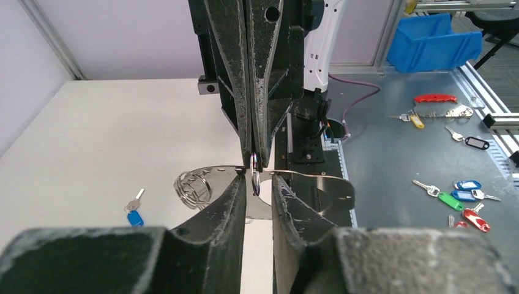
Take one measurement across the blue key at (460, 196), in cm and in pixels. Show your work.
Actual span: about 3.9 cm
Edge pixels: (453, 196), (473, 196)
Apparent span = 473 - 453 = 20 px
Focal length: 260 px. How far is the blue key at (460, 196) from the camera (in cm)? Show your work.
Distance from the camera = focal length * actual span / apparent span = 260 * 3.9 / 20 = 50.7 cm
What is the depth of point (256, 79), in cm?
13.4
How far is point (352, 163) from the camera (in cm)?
60.6
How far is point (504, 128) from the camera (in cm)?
64.8
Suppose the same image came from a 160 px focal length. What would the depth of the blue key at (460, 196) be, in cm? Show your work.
Distance from the camera = focal length * actual span / apparent span = 160 * 3.9 / 20 = 31.2 cm
